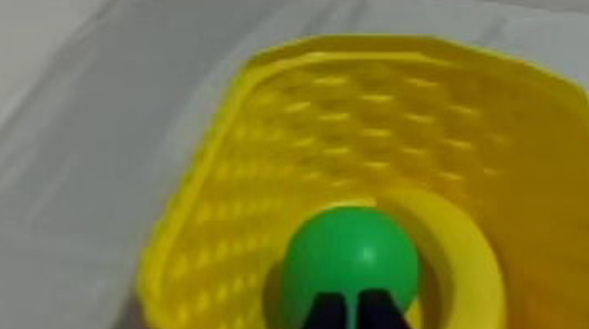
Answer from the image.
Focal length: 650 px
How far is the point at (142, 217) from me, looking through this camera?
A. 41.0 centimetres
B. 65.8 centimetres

A. 41.0 centimetres

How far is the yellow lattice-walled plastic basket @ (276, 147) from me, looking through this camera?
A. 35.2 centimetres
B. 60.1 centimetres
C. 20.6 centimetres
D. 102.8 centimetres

A. 35.2 centimetres

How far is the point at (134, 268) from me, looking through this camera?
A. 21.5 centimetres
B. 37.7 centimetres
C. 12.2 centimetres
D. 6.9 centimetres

B. 37.7 centimetres

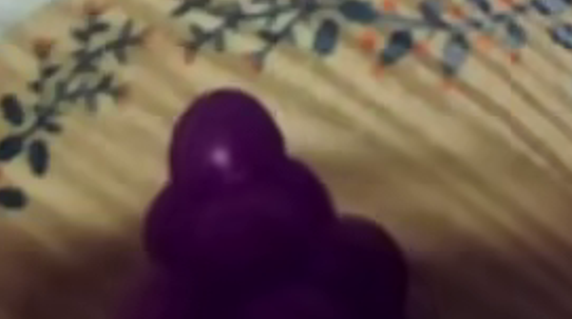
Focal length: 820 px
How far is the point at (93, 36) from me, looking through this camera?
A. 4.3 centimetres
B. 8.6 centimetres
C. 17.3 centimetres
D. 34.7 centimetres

C. 17.3 centimetres

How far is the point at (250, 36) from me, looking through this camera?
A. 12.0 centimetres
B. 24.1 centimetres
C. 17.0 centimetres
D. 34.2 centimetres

C. 17.0 centimetres

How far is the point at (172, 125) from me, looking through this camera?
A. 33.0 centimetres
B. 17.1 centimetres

B. 17.1 centimetres

